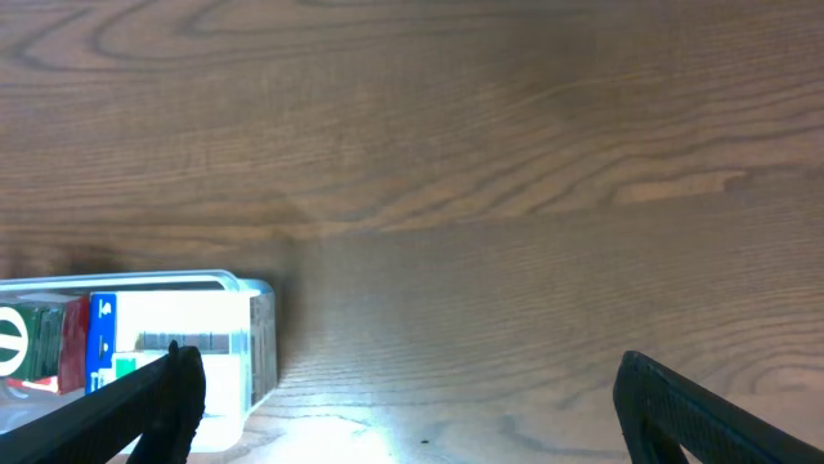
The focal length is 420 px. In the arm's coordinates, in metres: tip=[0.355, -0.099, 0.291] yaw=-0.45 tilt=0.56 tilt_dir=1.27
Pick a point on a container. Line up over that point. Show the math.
Container: pixel (247, 366)
Going straight down, the gripper lands at: (438, 308)
Gap right in the image: about -0.148 m
Gap up in the image: about -0.044 m
Image right, in the arm's axes = (cos(yaw), sin(yaw)) = (cos(-0.45), sin(-0.45)) = (0.900, -0.435)
Image up, in the arm's axes = (-sin(yaw), cos(yaw)) = (0.435, 0.900)
Move = gap right * image right + gap up * image up = -0.148 * (0.900, -0.435) + (-0.044) * (0.435, 0.900) = (-0.152, 0.025) m
Goal = tip + move = (0.355, -0.099) + (-0.152, 0.025) = (0.203, -0.074) m
Distance to move = sqrt((-0.152)^2 + 0.025^2) = 0.154 m
Lined up to begin with (within 0.02 m)? 0.154 >= 0.02, so no
